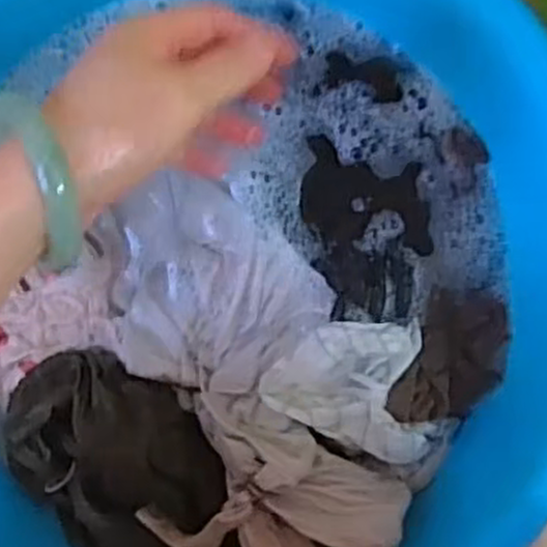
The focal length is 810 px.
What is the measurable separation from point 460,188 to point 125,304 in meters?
0.257

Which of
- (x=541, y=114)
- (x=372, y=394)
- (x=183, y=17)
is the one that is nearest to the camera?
(x=183, y=17)

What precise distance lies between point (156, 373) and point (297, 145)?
0.192 m

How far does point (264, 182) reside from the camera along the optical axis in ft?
1.917

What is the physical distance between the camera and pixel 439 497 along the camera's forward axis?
22.29 inches

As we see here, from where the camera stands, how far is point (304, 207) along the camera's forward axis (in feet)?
1.925

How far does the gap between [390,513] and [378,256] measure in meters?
0.179

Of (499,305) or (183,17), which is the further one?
(499,305)

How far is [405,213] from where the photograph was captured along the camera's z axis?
589mm

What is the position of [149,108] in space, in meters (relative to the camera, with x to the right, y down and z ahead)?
(-0.046, -0.061, 0.301)

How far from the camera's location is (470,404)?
0.581 metres

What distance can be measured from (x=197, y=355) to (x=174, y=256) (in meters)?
0.075

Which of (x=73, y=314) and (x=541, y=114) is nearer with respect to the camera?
(x=541, y=114)

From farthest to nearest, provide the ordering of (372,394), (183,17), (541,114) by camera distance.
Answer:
1. (372,394)
2. (541,114)
3. (183,17)

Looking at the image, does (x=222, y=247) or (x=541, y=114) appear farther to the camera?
(x=222, y=247)

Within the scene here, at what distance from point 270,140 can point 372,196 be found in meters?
0.083

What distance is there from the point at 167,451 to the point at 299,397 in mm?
99

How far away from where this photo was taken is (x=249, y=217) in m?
0.585

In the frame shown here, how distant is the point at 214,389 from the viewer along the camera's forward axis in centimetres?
57.9

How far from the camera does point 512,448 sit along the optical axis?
548 millimetres

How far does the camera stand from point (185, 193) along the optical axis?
58.7 centimetres

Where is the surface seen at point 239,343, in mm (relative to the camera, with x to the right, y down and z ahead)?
(-25, 52, 599)

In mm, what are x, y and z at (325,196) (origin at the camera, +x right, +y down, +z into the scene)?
(37, -55, 585)
